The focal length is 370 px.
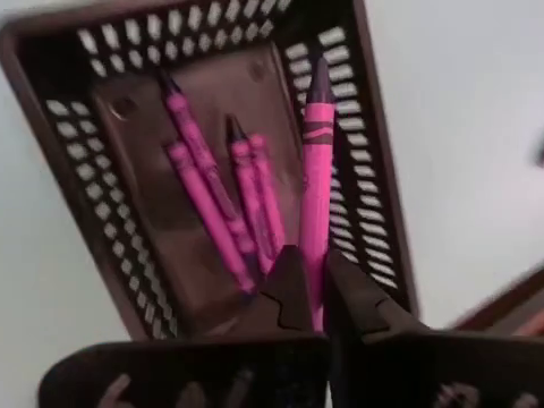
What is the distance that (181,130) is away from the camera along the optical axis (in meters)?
0.17

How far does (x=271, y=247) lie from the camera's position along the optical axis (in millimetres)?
188

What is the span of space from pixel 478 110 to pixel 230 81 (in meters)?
0.18

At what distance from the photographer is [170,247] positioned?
0.19m

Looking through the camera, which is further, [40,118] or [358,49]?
[358,49]

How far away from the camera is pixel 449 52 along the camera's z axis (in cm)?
22.8

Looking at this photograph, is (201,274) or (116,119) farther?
(201,274)

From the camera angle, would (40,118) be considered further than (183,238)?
No

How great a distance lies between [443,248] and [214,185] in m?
0.18

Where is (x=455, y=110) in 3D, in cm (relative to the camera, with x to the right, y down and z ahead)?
(12.2, -6.2, 24.0)

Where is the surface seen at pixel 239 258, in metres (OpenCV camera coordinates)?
(-0.016, 0.027, 0.184)

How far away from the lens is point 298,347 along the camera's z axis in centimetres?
3.7

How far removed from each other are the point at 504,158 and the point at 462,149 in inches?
1.83

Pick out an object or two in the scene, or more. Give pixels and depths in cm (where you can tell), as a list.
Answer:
- pink crayon (316, 170): 9.8 cm
- black tray (83, 125)

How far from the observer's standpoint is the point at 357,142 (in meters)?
0.16

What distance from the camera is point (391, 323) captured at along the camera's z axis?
0.06 metres

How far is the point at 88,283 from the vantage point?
176 millimetres

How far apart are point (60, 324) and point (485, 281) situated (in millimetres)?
301
